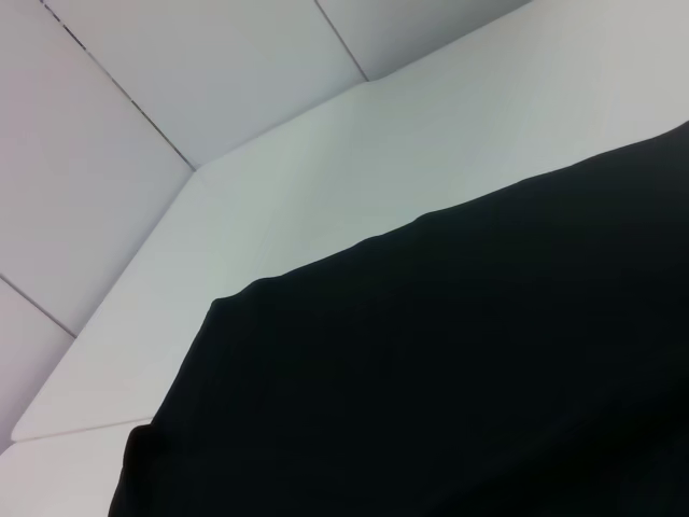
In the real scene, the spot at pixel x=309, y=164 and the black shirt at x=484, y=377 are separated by 52.2 cm, point to point.
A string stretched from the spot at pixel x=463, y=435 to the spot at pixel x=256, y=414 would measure 20.9 cm.
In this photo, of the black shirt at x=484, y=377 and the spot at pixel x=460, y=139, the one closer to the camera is the black shirt at x=484, y=377.
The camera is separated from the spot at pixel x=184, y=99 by 106.7 cm.
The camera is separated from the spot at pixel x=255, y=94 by 102.5 cm.
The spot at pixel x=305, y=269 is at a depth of 66.8 cm.
